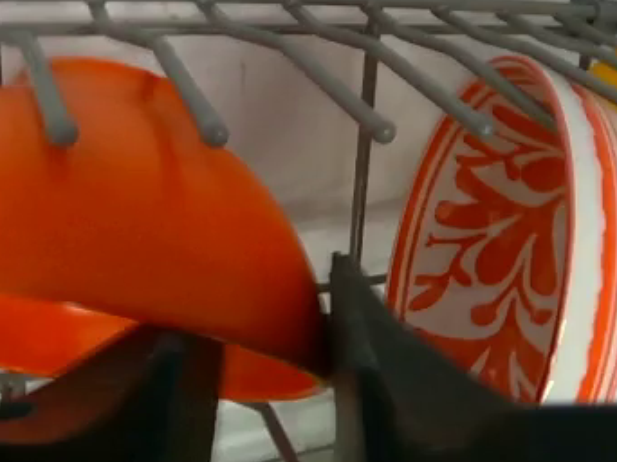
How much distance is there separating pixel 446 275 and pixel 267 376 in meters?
0.087

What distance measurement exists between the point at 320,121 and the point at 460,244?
65mm

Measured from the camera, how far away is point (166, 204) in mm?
110

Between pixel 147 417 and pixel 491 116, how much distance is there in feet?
0.497

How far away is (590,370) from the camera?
4.95 inches

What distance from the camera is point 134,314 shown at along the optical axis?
0.323 feet

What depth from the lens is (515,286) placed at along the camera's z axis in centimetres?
21.8

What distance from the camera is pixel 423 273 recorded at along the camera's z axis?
232mm

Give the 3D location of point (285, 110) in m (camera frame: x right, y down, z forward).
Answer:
(-0.008, -0.041, 0.242)

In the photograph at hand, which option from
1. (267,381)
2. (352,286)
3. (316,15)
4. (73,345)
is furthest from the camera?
(316,15)

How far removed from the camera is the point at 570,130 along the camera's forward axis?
0.133 meters

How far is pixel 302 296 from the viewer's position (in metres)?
0.125

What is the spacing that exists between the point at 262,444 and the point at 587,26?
0.600 feet

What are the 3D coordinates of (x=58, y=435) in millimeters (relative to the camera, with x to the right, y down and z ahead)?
(-20, 16, 58)

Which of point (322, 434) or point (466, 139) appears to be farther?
point (322, 434)

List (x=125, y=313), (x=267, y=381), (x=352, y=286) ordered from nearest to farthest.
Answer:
(x=125, y=313)
(x=352, y=286)
(x=267, y=381)

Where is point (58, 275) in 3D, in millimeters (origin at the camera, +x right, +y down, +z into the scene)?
(-33, 6, 95)

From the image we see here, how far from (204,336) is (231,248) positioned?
0.014 meters

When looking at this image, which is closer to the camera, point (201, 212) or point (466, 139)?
point (201, 212)

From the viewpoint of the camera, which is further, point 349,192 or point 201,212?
point 349,192

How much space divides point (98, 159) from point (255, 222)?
0.093 ft

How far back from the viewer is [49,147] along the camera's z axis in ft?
0.355

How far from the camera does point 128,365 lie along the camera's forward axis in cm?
8.9
